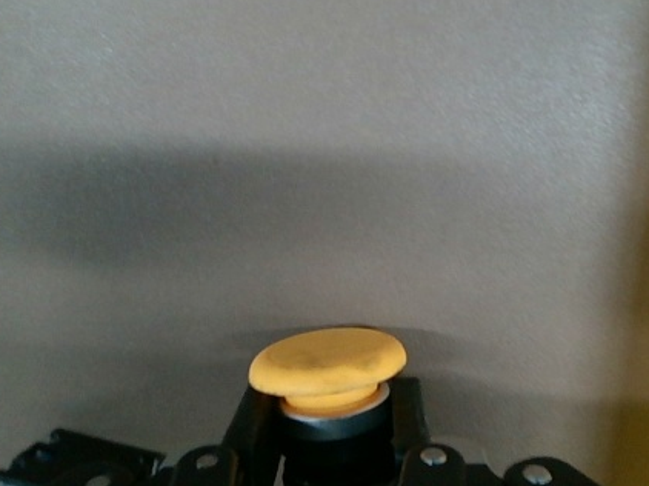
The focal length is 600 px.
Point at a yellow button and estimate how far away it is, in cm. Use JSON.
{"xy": [328, 369], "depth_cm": 13.6}
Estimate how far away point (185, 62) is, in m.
0.163
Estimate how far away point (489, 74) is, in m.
0.158
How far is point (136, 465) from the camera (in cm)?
16.5
